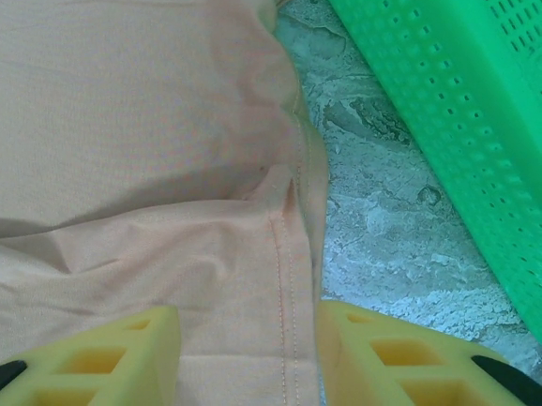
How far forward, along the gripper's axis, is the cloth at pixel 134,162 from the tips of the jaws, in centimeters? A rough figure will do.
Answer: 10 centimeters.
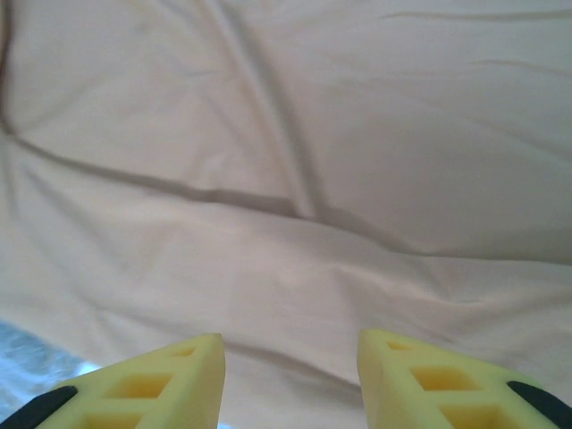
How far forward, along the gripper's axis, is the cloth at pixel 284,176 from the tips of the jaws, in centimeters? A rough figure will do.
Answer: 11 centimeters.
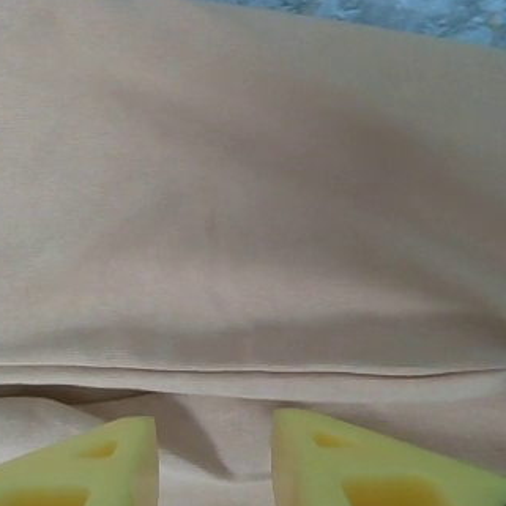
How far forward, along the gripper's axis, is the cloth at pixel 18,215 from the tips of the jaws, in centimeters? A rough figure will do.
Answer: 6 centimeters.
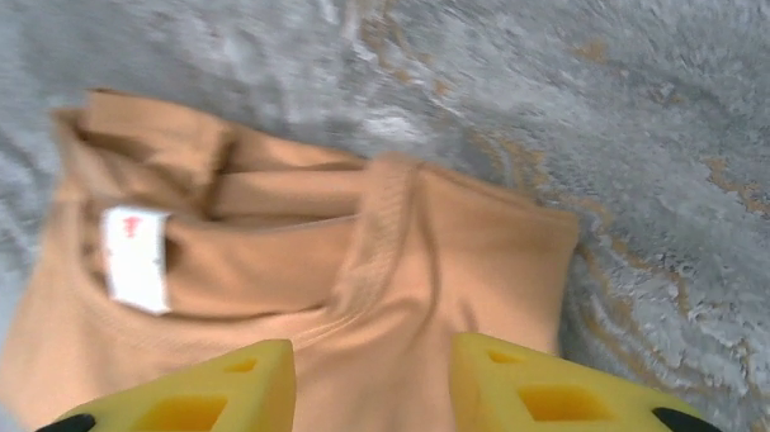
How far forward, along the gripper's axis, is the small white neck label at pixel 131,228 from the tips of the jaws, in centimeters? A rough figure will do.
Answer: 7 centimeters.
